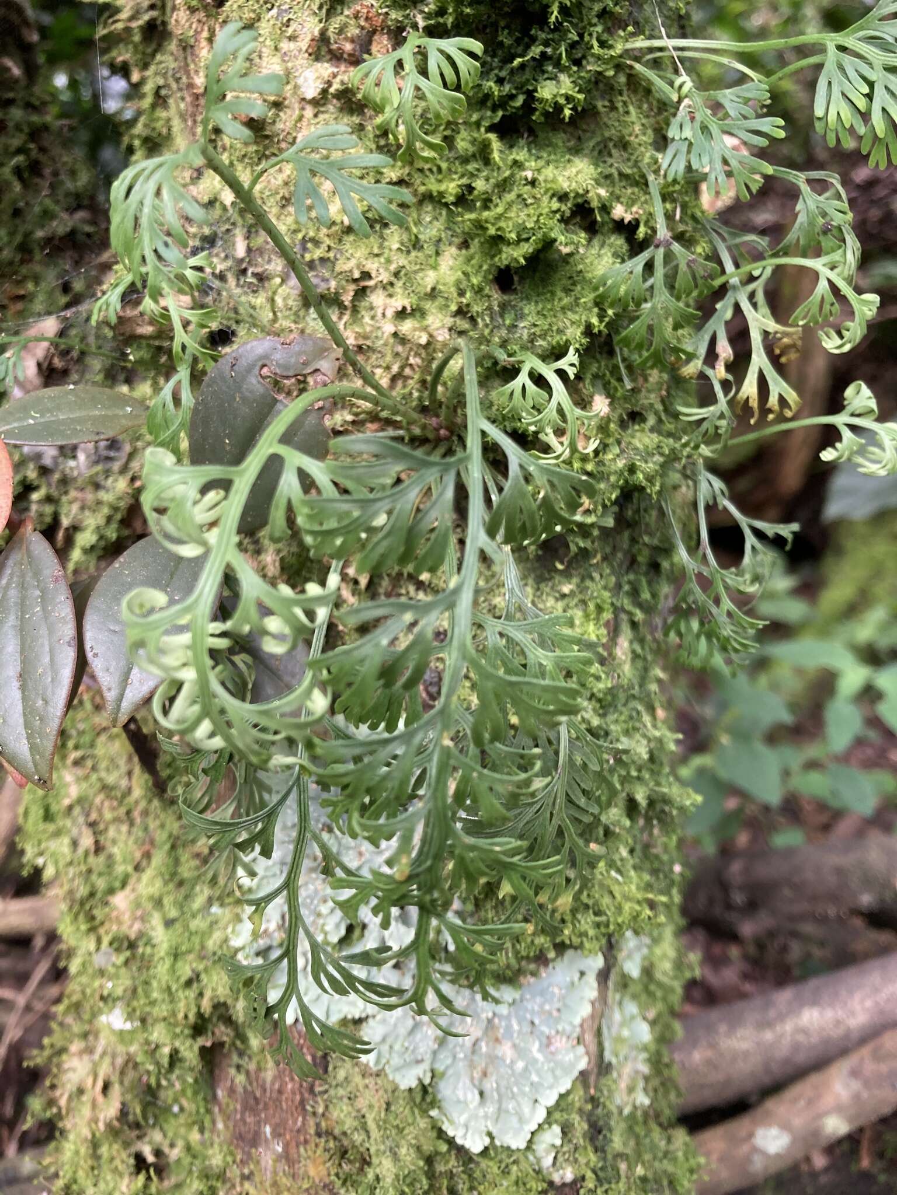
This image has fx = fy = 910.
does the fern frond at x=719, y=584 exceed 20 inches in distance from the camera
no
Estimate the camera's range to the forked frond segment at x=414, y=85. Answer in inches.
6.8 inches
Estimate the distance from the camera to the oval leaf at x=257, y=408. Answer in inches.
7.7 inches
